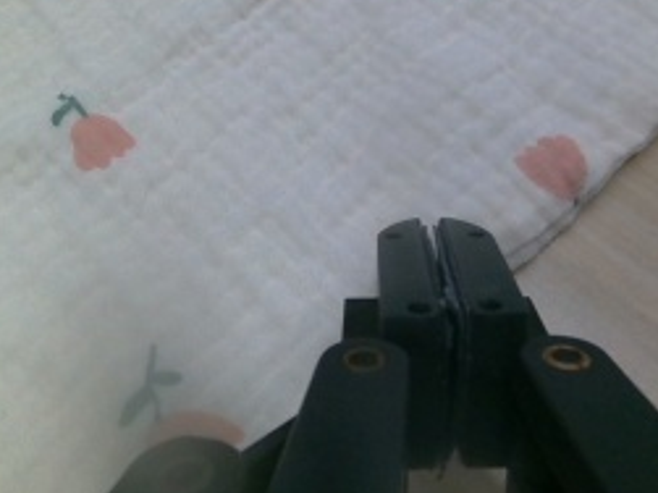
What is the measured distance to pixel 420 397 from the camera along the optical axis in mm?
78

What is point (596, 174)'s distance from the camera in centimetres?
11.6

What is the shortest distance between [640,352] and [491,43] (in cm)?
7.9

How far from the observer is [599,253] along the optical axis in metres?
0.109

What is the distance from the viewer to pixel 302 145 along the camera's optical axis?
0.132 meters

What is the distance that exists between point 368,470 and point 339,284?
0.191 feet

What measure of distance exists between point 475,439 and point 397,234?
0.035 meters

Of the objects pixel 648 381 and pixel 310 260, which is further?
pixel 310 260

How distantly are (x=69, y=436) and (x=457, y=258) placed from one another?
0.083 meters

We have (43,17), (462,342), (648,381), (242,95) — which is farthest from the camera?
(43,17)

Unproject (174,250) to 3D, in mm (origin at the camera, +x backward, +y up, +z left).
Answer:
(-127, -1, 33)

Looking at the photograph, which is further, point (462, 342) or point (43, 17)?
point (43, 17)

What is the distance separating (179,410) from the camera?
0.113 meters

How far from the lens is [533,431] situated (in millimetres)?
65

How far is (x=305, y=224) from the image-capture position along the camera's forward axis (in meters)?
0.124

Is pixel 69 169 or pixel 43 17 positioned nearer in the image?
pixel 69 169

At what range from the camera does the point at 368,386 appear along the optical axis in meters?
0.065

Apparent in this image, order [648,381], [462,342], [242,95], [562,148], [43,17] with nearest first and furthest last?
[462,342]
[648,381]
[562,148]
[242,95]
[43,17]

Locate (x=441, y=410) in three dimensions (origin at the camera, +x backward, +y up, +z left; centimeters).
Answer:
(-7.9, -2.3, -1.6)

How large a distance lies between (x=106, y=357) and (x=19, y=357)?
0.019 m

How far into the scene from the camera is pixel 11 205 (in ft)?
0.459

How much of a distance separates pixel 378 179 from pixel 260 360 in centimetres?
4.6

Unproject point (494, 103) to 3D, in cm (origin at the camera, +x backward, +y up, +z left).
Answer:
(-12.7, 3.3, -3.8)
